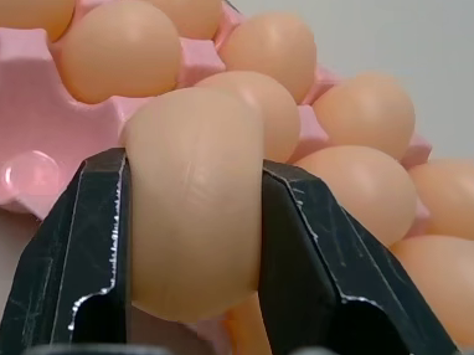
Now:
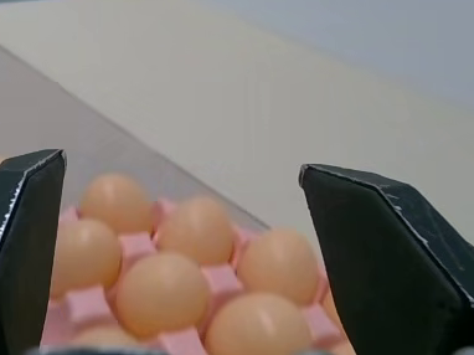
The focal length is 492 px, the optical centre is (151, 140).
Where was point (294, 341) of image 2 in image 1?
[280, 132]
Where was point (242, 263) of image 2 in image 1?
[227, 45]
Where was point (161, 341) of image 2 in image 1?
[113, 105]
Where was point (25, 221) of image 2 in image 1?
on the gripper
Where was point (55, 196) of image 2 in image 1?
on the gripper
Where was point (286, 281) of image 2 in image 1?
[277, 70]
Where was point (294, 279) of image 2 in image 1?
[287, 71]
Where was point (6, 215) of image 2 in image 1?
on the gripper
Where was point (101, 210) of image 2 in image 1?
out of view
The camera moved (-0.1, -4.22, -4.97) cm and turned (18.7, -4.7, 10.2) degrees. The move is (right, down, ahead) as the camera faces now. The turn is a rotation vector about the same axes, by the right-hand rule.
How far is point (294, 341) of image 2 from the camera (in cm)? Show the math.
Same point in image 1: (280, 132)
Lens distortion: small
Corrected for the turn = (280, 132) rotated by (-18.7, 4.7, -10.2) degrees = (342, 270)
Disparity in y = 270 - 341 = -71 px
Pixels from centre = 270 - 140 = 130 px
Depth = (focal length · move down - pixels from centre · move ahead) / disparity = (492 · (-4.22) - 130 · (-4.97)) / (-71) = (-2076.24 - (-646.1)) / (-71) = -1430.14 / (-71) = 20.1 cm
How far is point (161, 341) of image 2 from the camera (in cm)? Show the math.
Same point in image 1: (113, 105)
Lens distortion: small
Corrected for the turn = (113, 105) rotated by (-18.7, 4.7, -10.2) degrees = (162, 271)
Disparity in y = 271 - 341 = -70 px
Pixels from centre = 271 - 140 = 131 px
Depth = (focal length · move down - pixels from centre · move ahead) / disparity = (492 · (-4.22) - 131 · (-4.97)) / (-70) = (-2076.24 - (-651.07)) / (-70) = -1425.17 / (-70) = 20.4 cm
